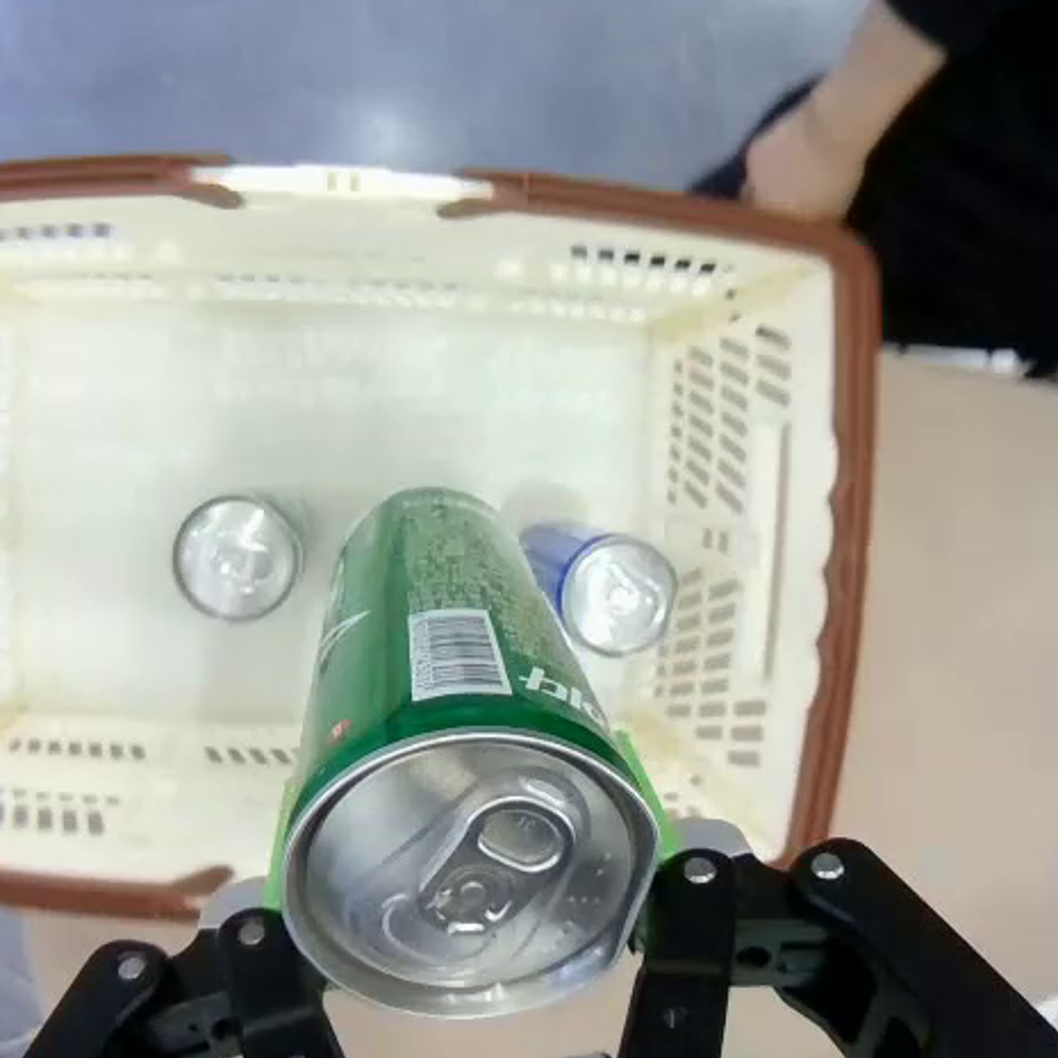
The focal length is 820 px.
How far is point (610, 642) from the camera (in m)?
0.345
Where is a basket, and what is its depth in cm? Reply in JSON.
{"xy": [53, 353], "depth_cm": 42.0}
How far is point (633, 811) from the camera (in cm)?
11.2
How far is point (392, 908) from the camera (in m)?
0.114
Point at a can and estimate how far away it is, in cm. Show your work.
Position in the image: (608, 585)
Edge pixels: (583, 643), (604, 534)
Size in pixels = √((604 - 583)² + (643 - 534)²) = 111 px
Real size ≈ 4.8 cm
Depth = focal length · real size / size in pixels = 820 · 4.8 / 111 = 35.5 cm
